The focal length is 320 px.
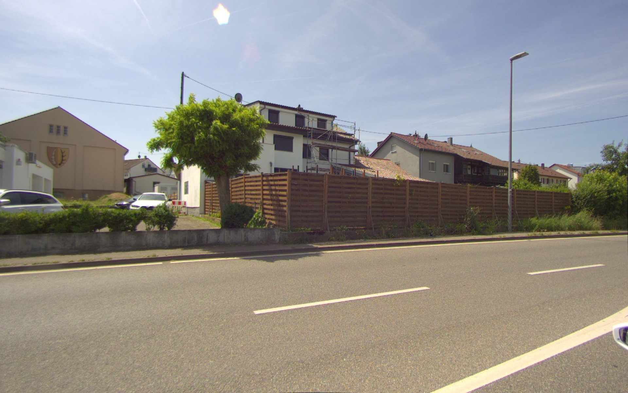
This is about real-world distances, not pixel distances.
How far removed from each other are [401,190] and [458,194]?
358 cm

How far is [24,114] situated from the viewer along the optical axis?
4147cm

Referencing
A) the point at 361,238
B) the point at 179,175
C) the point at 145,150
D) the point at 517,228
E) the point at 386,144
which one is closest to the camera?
the point at 145,150

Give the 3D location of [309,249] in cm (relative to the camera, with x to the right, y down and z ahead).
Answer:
(-19, 136, 904)

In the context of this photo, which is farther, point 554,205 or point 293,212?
point 554,205

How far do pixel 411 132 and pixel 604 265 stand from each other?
39.2m

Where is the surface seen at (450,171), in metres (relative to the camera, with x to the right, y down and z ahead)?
(17.47, -3.48, 42.07)

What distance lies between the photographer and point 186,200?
75.3ft

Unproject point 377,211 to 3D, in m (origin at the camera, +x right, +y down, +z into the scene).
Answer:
(2.29, 0.44, 12.03)

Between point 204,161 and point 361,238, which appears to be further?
point 361,238

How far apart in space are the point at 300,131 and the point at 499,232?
1638cm

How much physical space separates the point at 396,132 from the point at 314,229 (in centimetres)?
3452

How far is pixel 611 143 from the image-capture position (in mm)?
24702

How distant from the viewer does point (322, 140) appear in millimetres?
29996

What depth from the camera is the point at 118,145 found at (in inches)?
1878

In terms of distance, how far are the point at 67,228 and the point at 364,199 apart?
344 inches

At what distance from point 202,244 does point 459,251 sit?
726cm

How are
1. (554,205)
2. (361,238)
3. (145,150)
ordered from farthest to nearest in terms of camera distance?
(554,205) → (361,238) → (145,150)

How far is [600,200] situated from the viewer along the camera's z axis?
19.7m

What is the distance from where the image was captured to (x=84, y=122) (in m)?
45.3

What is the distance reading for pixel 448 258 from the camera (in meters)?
8.04

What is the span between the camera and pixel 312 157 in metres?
29.3

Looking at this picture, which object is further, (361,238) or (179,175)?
(179,175)
